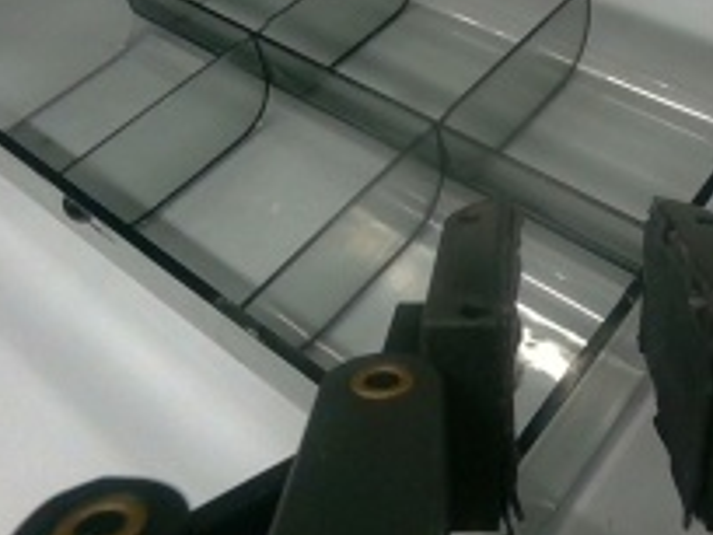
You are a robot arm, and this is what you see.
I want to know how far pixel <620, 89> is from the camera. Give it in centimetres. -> 18.6
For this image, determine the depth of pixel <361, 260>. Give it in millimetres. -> 163
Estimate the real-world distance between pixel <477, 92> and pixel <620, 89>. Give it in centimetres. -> 4.8
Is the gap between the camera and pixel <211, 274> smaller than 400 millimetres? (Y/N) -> Y.
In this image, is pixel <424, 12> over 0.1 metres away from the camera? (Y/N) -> Y.
